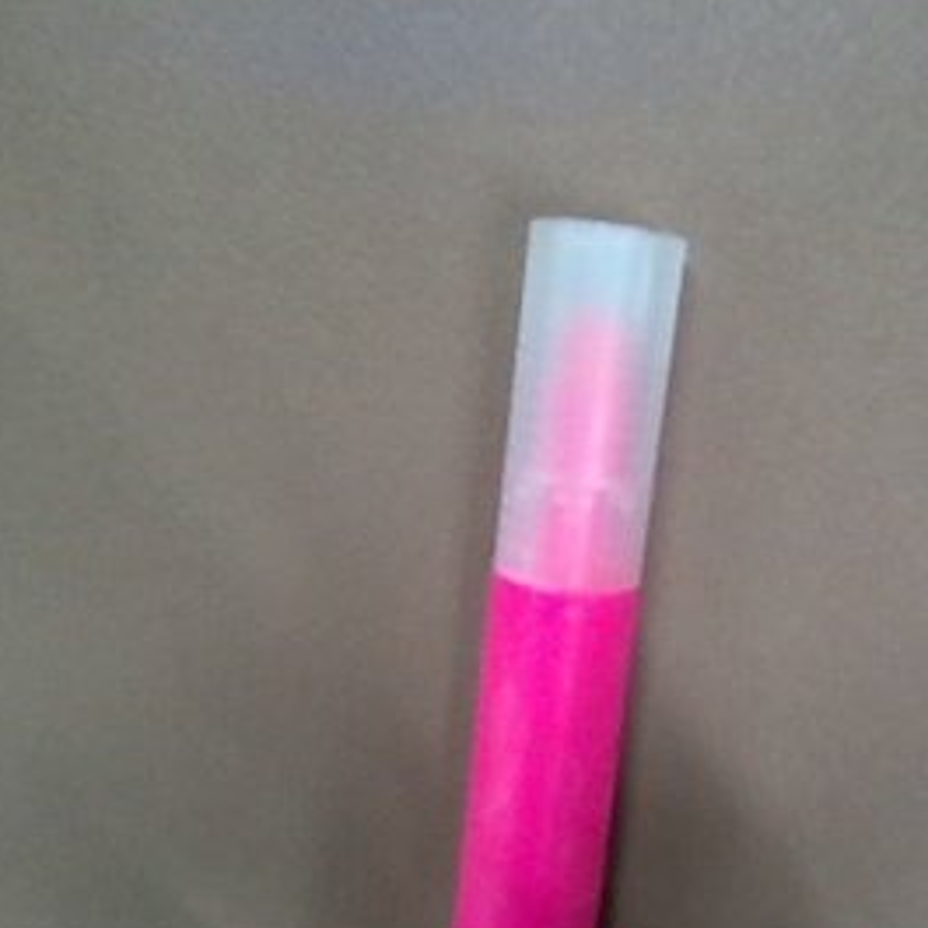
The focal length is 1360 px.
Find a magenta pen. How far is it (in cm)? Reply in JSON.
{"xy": [604, 281], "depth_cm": 13.4}
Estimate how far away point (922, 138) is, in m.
0.134
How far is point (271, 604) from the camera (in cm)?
15.0
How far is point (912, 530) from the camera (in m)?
0.142
